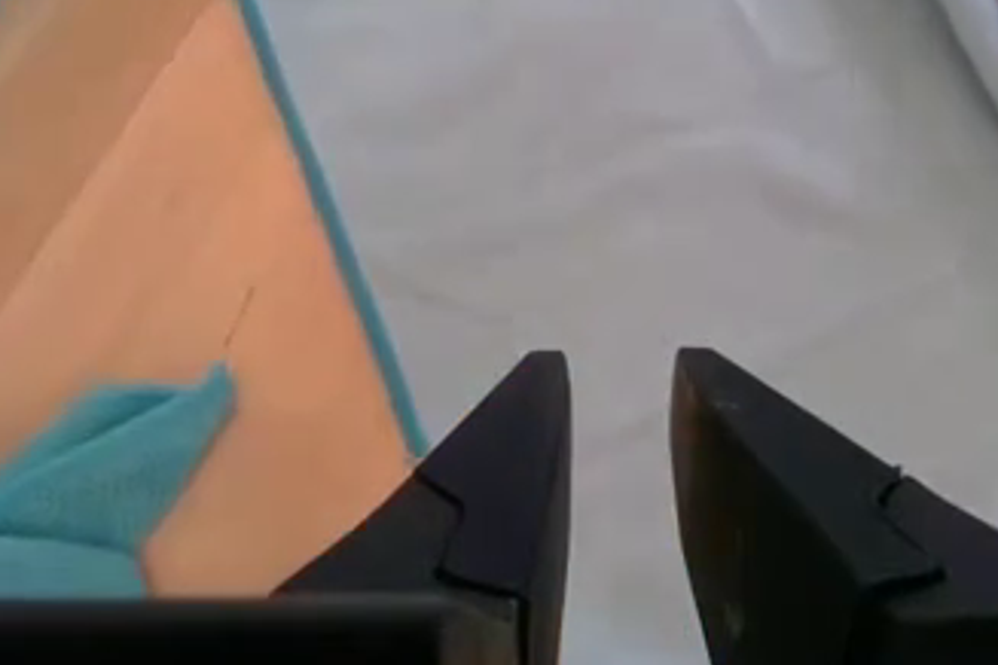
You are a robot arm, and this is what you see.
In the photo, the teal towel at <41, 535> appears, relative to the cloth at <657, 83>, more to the left.
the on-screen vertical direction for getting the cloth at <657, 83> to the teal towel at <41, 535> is down
